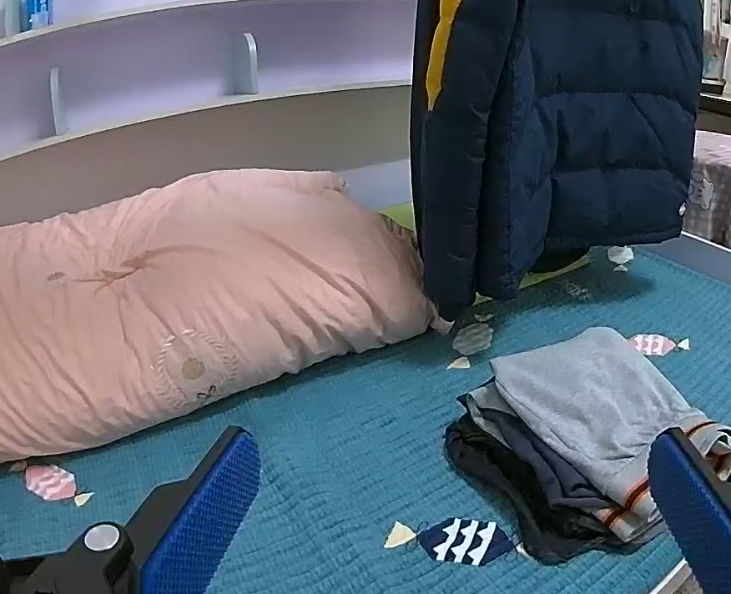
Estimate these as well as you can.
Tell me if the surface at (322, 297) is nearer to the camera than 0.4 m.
no
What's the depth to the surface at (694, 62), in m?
0.720
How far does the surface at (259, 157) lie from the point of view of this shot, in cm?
127.3
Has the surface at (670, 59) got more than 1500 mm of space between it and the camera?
no
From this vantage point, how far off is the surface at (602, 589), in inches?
15.8
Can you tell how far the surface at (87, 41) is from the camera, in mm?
957
